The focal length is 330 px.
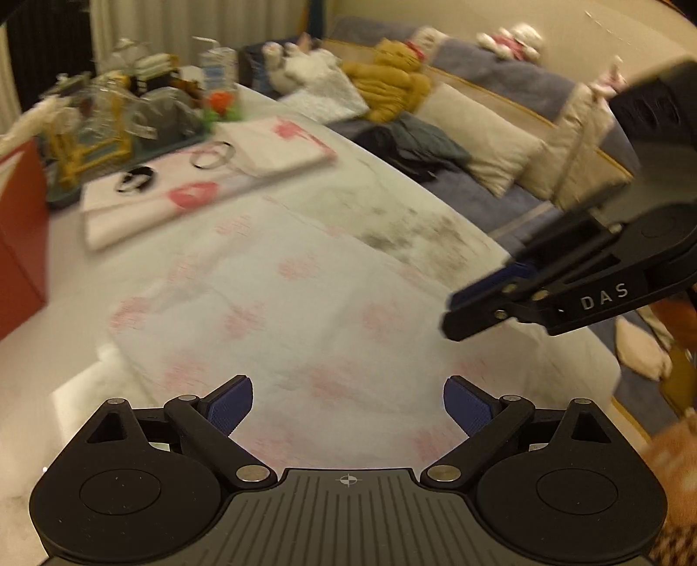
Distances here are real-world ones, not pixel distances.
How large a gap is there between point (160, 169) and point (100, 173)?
119 millimetres

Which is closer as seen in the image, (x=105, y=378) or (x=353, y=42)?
(x=105, y=378)

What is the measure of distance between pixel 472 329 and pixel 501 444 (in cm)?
9.5

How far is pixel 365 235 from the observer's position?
0.282 meters

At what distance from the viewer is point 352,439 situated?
17.4cm

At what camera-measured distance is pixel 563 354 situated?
22.1cm

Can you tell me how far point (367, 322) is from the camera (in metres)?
0.225

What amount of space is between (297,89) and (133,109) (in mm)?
1266

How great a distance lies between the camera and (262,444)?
16.6 centimetres

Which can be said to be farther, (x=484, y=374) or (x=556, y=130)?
(x=556, y=130)

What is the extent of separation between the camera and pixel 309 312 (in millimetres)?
226

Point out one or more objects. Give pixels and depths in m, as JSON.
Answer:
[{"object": "white shopping bag", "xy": [305, 314], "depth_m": 0.225}]

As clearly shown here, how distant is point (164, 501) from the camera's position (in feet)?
0.146

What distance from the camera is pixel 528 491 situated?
47 mm

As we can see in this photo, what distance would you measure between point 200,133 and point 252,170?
16.2 centimetres

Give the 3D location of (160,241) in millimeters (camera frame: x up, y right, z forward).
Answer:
(55, -172, 259)

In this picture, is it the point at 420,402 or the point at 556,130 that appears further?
the point at 556,130

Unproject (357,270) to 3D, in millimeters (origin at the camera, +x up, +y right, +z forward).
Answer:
(25, 8, 255)
